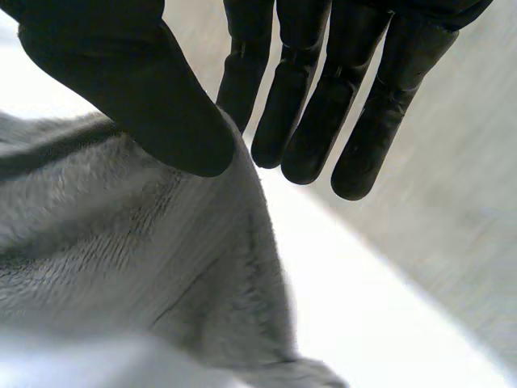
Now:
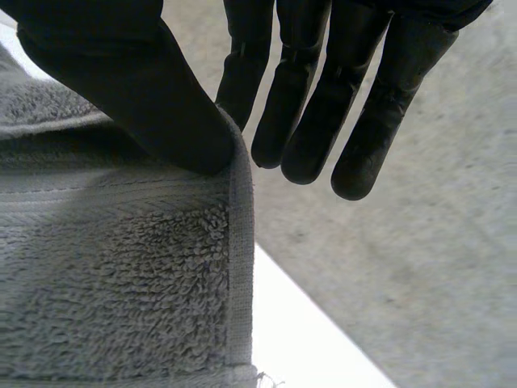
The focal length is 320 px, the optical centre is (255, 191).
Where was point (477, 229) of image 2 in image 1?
out of view
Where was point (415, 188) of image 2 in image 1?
[504, 97]
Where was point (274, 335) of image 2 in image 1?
[346, 263]
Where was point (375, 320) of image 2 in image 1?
[456, 248]
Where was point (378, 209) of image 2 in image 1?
[457, 127]
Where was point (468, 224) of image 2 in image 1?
out of view
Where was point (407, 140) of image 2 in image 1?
[493, 40]
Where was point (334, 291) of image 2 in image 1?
[407, 221]
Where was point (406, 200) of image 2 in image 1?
[492, 112]
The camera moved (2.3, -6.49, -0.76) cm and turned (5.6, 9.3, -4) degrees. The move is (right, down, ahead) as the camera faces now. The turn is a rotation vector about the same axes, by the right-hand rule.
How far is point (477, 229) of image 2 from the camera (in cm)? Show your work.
Match in image 1: out of view, so can't triangulate
Estimated depth ≈ 52.6 cm
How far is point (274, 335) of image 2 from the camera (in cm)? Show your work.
Match in image 1: (346, 263)
Lens distortion: small
Corrected for the turn = (346, 263) rotated by (-5.6, -9.3, 4) degrees = (287, 298)
Disparity in y = 298 - 335 = -37 px
Pixels from centre = 298 - 191 = 107 px
Depth = (focal length × move down - pixels from centre × move ahead) / disparity = (320 × (-6.49) - 107 × (-0.76)) / (-37) = (-2076.8 - (-81.32)) / (-37) = -1995.48 / (-37) = 53.9 cm
